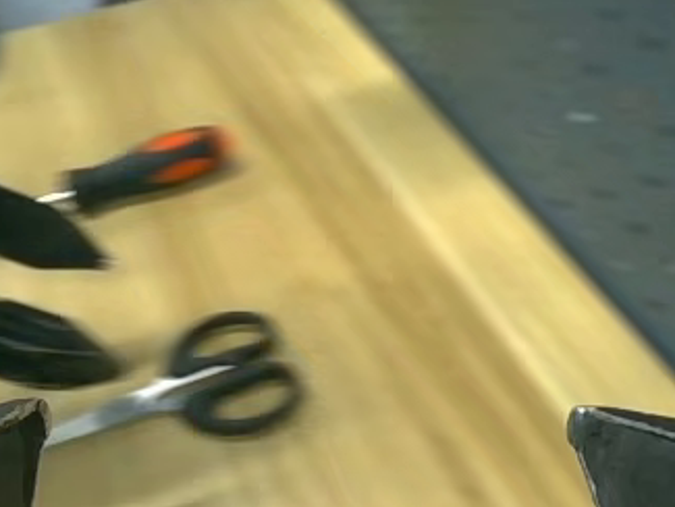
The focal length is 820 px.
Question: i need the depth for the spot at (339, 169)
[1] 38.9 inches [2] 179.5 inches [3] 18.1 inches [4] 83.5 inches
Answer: [3] 18.1 inches

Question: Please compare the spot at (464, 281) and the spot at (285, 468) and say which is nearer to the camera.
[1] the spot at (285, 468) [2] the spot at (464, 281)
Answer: [1] the spot at (285, 468)

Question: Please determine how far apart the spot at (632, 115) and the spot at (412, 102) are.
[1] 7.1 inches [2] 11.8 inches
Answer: [1] 7.1 inches

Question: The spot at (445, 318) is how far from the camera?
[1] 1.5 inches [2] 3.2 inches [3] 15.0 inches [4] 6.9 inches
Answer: [3] 15.0 inches

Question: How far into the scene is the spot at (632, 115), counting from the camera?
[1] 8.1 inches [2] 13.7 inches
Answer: [2] 13.7 inches

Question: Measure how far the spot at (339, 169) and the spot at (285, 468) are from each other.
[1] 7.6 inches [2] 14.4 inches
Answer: [1] 7.6 inches

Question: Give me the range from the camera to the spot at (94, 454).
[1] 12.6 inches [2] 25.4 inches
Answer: [1] 12.6 inches

